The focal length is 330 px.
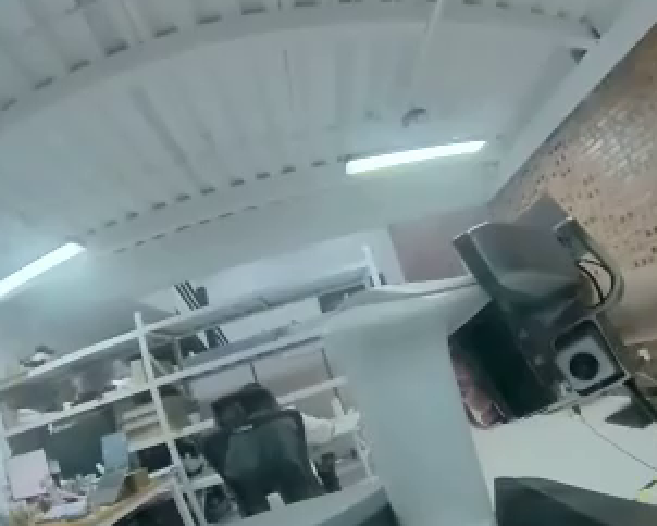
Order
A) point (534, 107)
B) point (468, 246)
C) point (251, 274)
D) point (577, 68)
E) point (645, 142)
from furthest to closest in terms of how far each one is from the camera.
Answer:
point (251, 274) → point (534, 107) → point (577, 68) → point (645, 142) → point (468, 246)

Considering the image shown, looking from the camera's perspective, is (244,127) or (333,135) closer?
(244,127)

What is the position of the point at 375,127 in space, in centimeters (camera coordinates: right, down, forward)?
(35.2, -117.6, 279.2)

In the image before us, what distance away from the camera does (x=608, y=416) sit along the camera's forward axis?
5.711ft

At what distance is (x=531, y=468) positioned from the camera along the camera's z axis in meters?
1.638

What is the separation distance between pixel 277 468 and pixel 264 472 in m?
0.066

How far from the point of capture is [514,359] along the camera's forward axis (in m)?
0.170

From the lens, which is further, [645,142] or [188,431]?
[188,431]

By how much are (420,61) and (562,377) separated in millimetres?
2294

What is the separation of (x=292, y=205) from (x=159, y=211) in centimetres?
125.7

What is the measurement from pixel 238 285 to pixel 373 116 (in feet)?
13.669

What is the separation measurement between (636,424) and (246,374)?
159.67 inches

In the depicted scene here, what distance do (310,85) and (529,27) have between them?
59.24 inches

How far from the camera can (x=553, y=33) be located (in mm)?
1649

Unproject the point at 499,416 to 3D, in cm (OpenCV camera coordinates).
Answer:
(9.9, 9.5, 16.7)

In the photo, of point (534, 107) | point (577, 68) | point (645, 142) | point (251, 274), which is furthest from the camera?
point (251, 274)

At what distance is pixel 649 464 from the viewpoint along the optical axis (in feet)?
3.223

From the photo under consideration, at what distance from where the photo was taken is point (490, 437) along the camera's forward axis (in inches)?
98.77

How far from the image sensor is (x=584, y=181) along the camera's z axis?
2.123 m

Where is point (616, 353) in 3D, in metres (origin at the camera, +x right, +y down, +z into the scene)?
(0.170, 0.053, 0.141)

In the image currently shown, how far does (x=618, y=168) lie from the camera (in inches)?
68.41

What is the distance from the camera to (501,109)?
271.7cm
